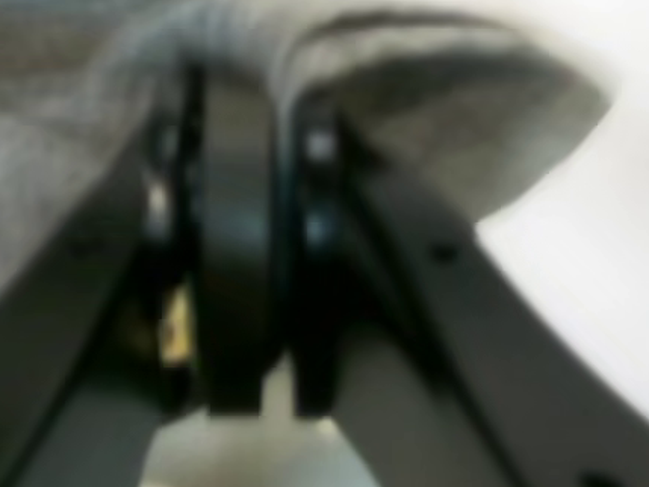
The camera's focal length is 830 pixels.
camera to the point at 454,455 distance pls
about 2.8 inches
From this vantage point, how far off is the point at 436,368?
about 2.9 inches
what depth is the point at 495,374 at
about 2.7 inches
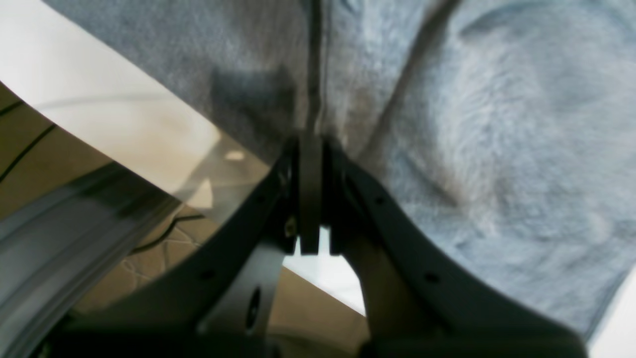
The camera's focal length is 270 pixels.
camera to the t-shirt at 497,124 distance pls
about 5.0 inches
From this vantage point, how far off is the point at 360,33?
about 4.6 inches
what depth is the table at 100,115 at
about 5.8 inches
